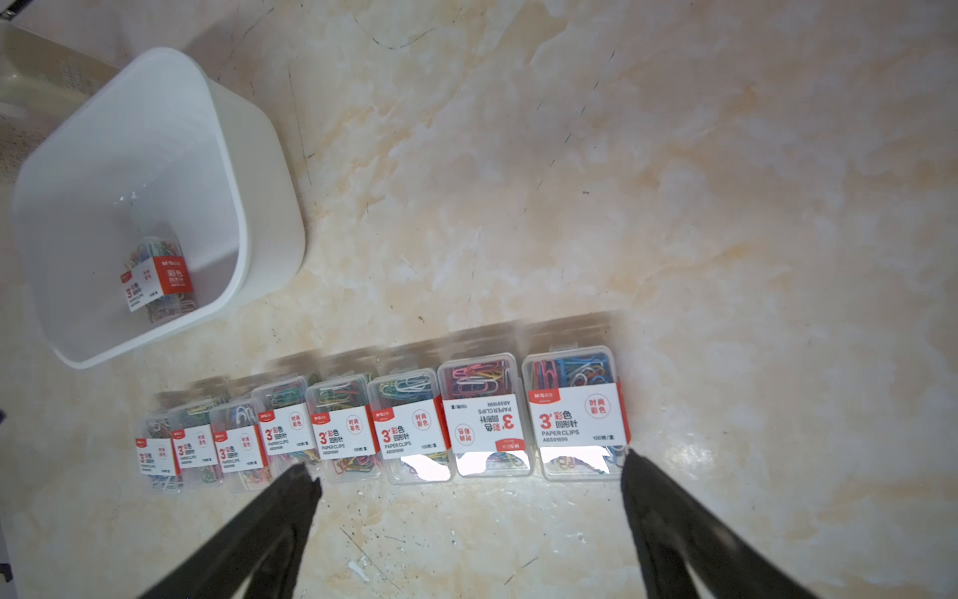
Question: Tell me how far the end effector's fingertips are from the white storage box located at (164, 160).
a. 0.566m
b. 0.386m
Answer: b

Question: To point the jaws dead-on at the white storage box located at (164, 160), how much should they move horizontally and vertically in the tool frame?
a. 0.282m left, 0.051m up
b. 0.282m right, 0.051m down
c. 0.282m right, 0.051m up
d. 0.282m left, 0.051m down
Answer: a

